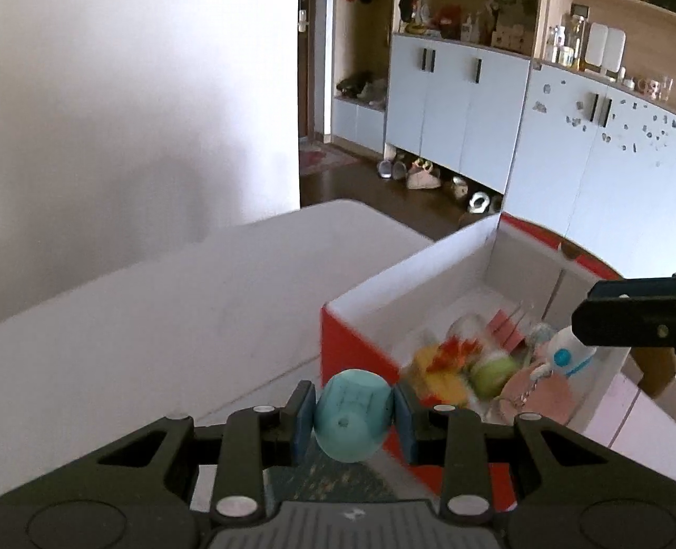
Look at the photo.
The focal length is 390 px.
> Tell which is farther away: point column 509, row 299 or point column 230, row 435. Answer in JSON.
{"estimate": "point column 509, row 299"}
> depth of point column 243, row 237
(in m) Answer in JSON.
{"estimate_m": 0.569}
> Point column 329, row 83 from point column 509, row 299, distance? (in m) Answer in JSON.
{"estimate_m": 2.737}
